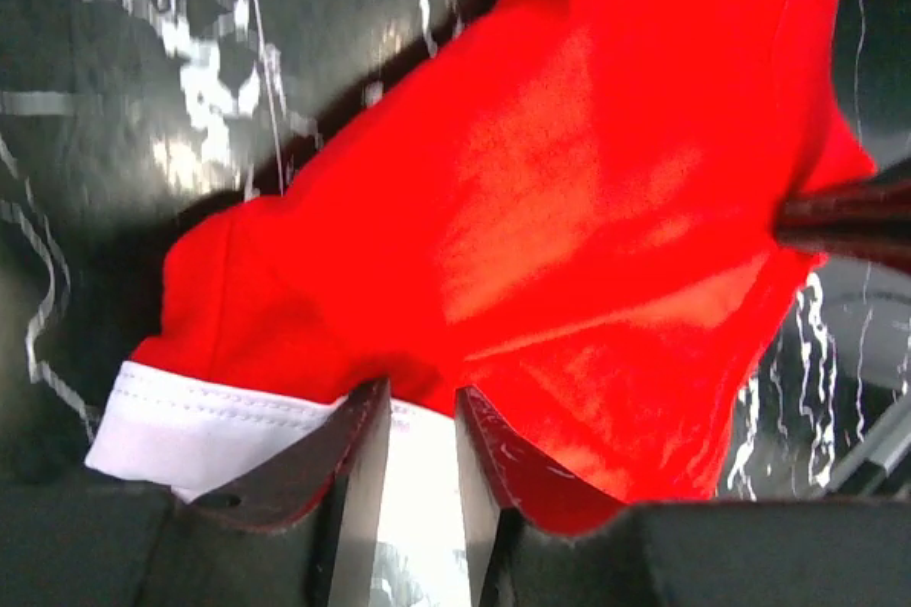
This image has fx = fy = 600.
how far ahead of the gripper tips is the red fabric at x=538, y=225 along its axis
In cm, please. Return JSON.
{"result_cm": 3.9}

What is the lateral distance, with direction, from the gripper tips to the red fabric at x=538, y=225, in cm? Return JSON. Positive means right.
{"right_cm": 3.2}

